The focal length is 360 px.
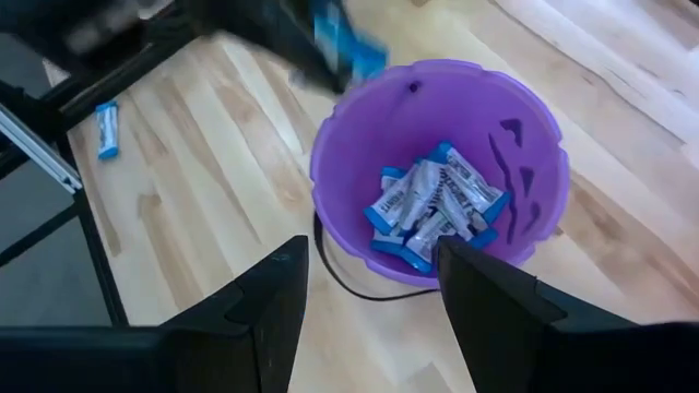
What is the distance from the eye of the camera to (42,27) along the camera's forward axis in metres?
0.128

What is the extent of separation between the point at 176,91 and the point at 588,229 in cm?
54.6

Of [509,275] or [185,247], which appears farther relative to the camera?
[185,247]

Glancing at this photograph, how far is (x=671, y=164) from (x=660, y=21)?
166 millimetres

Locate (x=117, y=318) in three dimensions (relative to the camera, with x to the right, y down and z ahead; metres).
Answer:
(-0.276, 0.150, 0.422)

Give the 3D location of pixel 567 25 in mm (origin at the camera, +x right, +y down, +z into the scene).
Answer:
(253, -193, 404)

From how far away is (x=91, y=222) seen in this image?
18.81 inches

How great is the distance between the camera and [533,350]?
64mm

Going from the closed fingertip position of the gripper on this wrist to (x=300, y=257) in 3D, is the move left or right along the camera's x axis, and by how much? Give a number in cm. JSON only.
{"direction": "left", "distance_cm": 2.2}

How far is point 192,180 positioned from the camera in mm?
460

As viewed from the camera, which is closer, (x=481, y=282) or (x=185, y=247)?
(x=481, y=282)

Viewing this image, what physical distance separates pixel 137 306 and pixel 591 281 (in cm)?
48.9

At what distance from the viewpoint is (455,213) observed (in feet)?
1.130

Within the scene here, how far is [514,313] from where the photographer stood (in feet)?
0.224

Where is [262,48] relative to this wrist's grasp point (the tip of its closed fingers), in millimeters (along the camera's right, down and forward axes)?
(-50, -86, 55)

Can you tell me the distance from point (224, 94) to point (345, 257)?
0.949 ft

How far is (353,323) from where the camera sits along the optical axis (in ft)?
1.177

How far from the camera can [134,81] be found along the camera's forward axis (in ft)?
1.788

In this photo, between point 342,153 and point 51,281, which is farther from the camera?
point 51,281

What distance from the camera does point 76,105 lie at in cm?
53.8

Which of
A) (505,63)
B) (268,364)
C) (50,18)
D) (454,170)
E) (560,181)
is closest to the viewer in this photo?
(268,364)

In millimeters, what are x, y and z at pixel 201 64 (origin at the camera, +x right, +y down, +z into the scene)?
(-216, -190, 523)

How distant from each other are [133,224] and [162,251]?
6.3 cm

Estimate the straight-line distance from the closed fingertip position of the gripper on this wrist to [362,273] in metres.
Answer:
0.271

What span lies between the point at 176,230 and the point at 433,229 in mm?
313

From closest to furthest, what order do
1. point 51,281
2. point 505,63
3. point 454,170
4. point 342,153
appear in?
point 342,153 < point 454,170 < point 505,63 < point 51,281

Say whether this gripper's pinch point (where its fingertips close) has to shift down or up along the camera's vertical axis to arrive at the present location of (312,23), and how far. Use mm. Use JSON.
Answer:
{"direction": "up", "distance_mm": 96}
